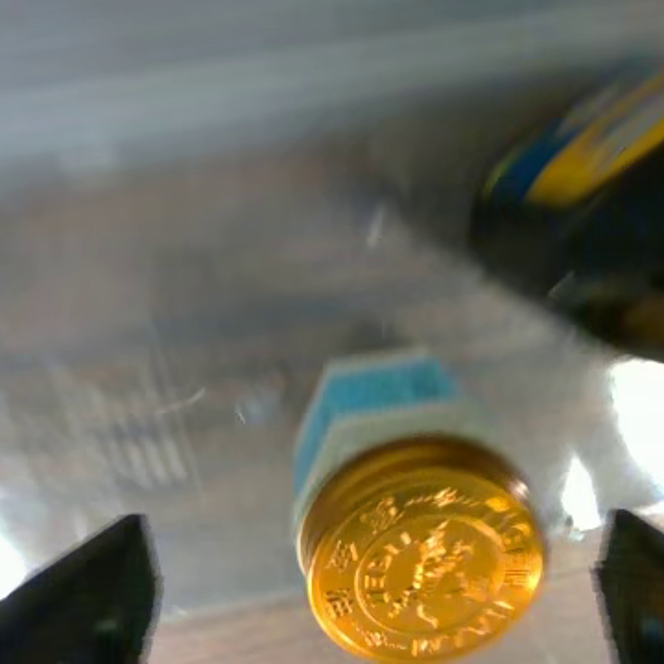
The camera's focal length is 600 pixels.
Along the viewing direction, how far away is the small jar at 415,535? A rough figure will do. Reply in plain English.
Seen from the camera, the small jar at 415,535 lies at a depth of 0.09 metres.
